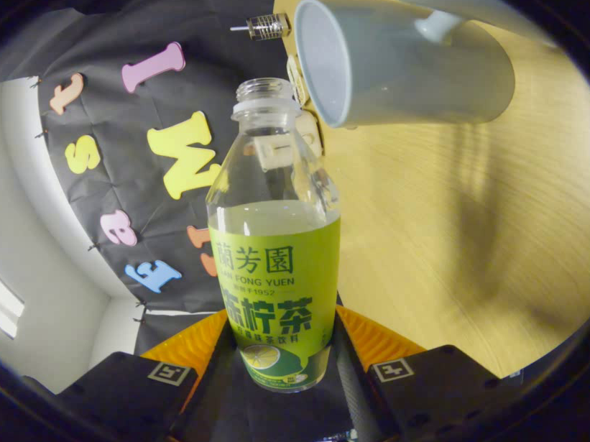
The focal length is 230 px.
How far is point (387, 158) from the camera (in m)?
0.30
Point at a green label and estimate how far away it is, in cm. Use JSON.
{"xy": [276, 267], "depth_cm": 8.5}
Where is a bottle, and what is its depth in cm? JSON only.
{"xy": [273, 195], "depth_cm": 8.5}
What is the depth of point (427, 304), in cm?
22.0
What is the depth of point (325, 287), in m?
0.10
